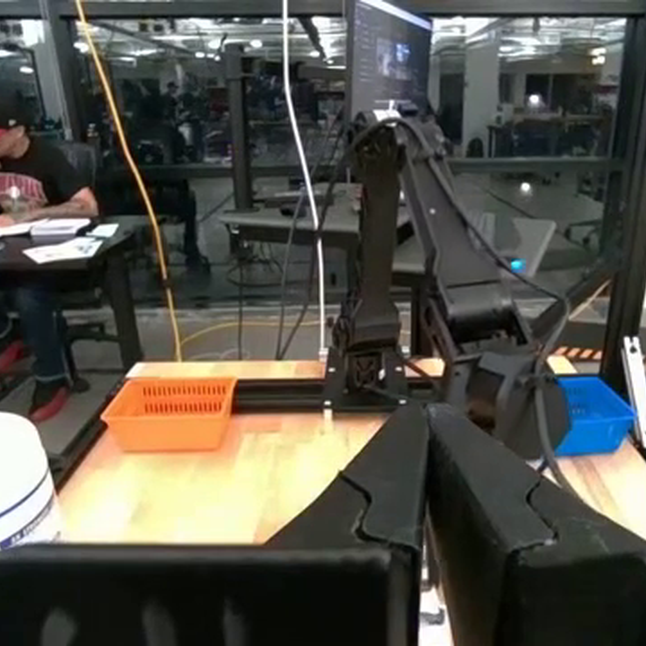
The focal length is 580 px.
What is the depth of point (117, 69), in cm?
313.3
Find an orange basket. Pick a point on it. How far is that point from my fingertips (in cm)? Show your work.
Where the fingertips would meet: at (426, 430), depth: about 11.0 cm
Orange basket: at (146, 420), depth: about 72.9 cm
Ahead = object depth - fingertip depth = 72.9 - 11.0 = 61.9 cm
Right of the fingertips: about -29.5 cm
Down from the fingertips: about 9.6 cm
Distance = sqrt(ahead^2 + right^2 + down^2) = sqrt(61.9^2 + (-29.5)^2 + 9.6^2) = 69.2 cm
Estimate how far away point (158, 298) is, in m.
3.25
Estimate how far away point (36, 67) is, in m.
3.01
